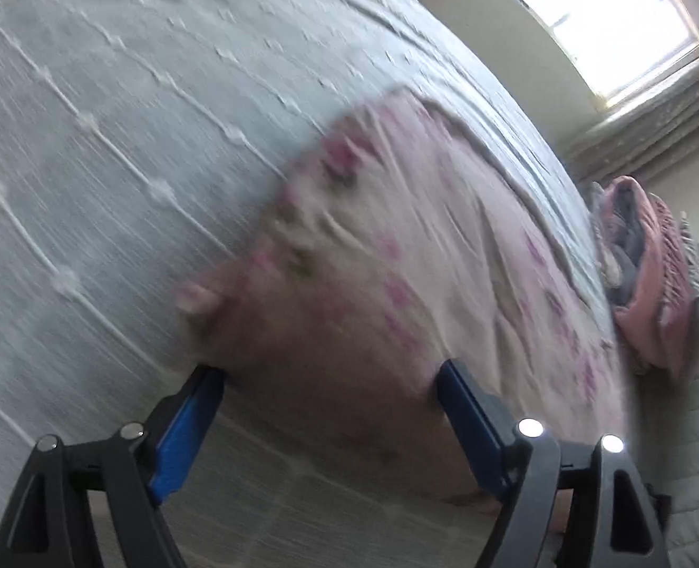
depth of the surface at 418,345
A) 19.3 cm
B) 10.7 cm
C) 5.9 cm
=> B)
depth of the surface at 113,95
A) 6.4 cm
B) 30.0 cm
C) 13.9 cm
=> C)
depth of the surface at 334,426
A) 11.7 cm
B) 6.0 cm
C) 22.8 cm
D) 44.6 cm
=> A)
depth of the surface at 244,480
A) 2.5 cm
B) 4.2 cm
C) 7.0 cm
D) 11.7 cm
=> D)
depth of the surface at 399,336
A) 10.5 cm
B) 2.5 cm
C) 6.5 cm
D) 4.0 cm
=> A)
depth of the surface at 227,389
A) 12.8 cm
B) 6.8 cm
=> A)
